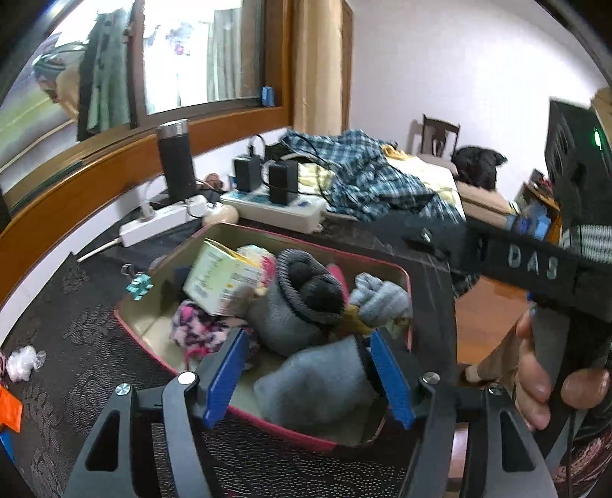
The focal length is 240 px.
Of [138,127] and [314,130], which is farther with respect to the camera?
[314,130]

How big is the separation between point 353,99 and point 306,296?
261.4 cm

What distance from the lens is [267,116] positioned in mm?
894

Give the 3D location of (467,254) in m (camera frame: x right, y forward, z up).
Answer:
(0.056, 0.070, 0.005)

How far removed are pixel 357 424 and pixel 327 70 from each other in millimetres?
1358

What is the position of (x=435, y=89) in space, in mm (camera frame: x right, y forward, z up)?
(1268, 1583, 1803)

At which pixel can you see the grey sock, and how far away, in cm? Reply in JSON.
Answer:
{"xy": [317, 383], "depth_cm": 12.9}

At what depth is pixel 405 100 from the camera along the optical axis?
1.796m

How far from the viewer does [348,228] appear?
15.22 inches

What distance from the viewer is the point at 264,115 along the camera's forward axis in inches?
34.55

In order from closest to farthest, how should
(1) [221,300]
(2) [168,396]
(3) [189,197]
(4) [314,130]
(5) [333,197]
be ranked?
(2) [168,396], (1) [221,300], (3) [189,197], (5) [333,197], (4) [314,130]

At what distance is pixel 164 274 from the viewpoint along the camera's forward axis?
0.745ft

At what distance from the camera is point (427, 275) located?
300 millimetres

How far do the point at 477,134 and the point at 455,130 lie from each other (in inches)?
12.62

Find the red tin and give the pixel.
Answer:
[404, 282]

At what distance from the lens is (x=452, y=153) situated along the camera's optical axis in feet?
6.212

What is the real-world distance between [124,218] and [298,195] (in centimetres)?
43.0

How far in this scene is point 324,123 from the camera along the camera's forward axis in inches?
43.18

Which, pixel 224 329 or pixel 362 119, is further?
pixel 362 119
